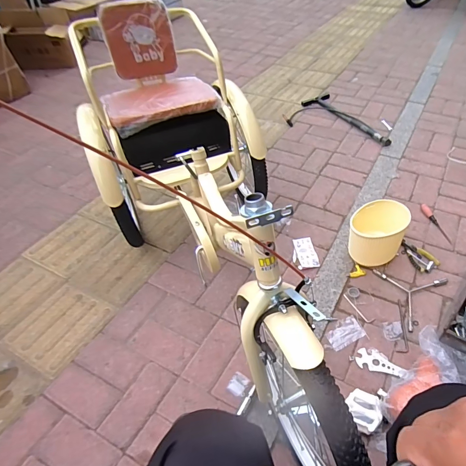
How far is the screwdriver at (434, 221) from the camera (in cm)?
130.3
